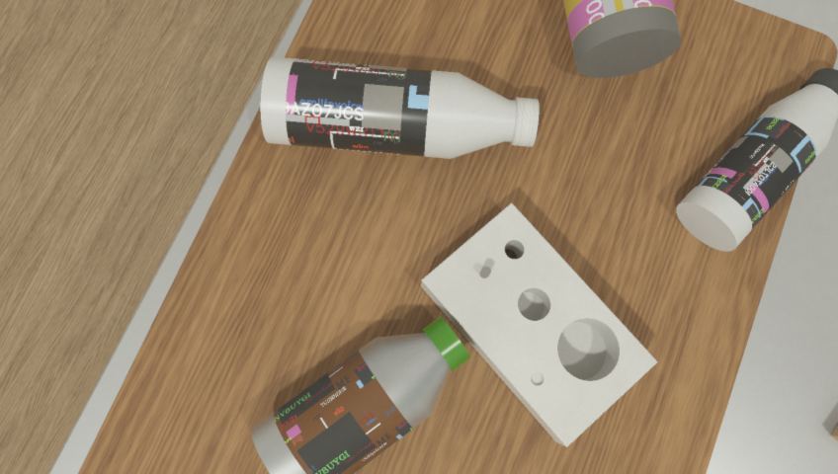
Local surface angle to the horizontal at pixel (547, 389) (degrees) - 0°
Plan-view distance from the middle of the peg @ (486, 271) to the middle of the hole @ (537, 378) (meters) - 0.068 m
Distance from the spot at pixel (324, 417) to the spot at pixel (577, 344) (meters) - 0.165 m
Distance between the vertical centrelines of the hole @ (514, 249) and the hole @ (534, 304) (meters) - 0.035 m
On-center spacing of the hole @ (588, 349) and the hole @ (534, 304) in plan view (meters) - 0.041 m
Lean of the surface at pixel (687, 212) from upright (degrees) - 0°
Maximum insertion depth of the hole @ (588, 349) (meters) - 0.028 m
